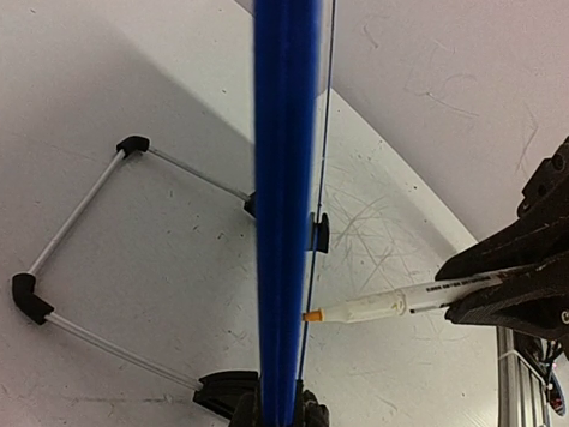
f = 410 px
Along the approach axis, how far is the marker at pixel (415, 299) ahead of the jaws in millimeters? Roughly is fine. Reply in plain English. Something like 44 mm.
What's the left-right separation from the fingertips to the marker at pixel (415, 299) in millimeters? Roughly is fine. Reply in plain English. Roughly 46 mm to the right.
